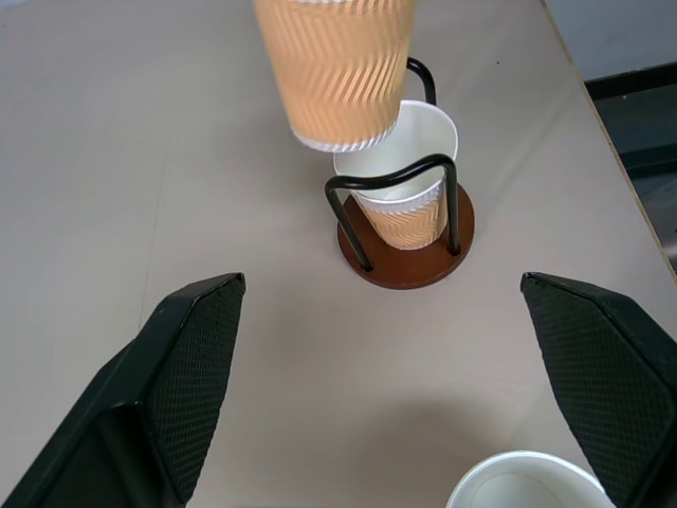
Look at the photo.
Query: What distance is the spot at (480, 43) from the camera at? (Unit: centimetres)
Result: 38
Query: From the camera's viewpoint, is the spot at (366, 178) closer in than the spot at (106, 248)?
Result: Yes.
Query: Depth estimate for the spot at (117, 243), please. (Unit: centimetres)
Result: 40
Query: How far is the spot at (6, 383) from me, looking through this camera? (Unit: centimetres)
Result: 37
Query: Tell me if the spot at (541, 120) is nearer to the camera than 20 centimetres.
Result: No.
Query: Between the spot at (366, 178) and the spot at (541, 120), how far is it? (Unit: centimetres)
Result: 20
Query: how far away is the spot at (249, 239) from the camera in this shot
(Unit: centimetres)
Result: 36
